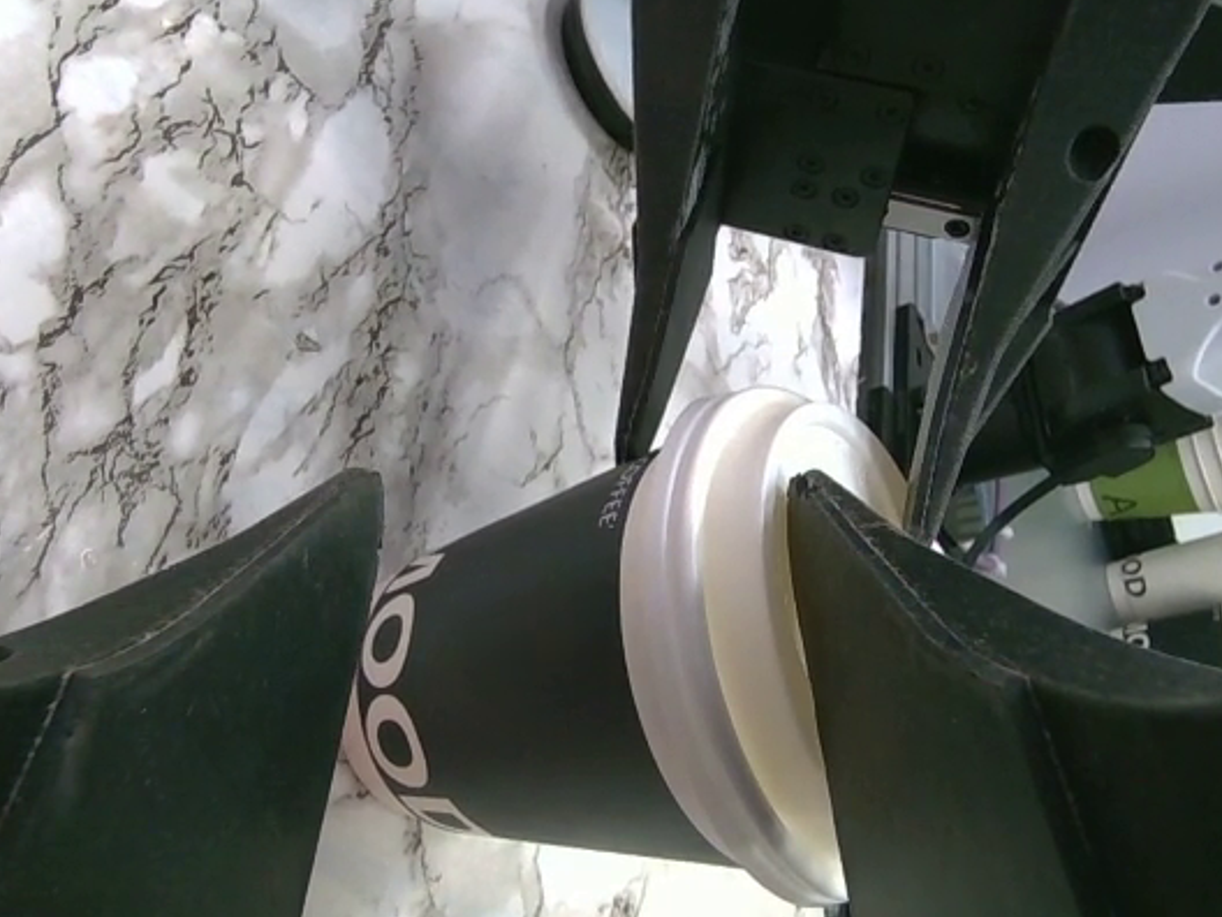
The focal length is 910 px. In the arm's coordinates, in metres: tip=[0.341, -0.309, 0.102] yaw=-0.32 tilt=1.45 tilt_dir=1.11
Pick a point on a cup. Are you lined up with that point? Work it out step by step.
Cup: pixel (582, 672)
Spot straight below the gripper: (282, 595)
Offset right in the image ~ 0.009 m
Offset up in the image ~ -0.027 m
Image right, in the arm's axes = (cos(yaw), sin(yaw)) = (cos(-0.32), sin(-0.32)) = (0.949, -0.315)
Image up, in the arm's axes = (-sin(yaw), cos(yaw)) = (0.315, 0.949)
Move = offset right * image right + offset up * image up = 0.009 * (0.949, -0.315) + (-0.027) * (0.315, 0.949) = (0.000, -0.028) m
Target = tip + move = (0.341, -0.309) + (0.000, -0.028) = (0.341, -0.337) m
Distance to move = sqrt(0.000**2 + (-0.028)**2) = 0.028 m
Lined up (within 0.02 m)? 0.028 >= 0.02, so no
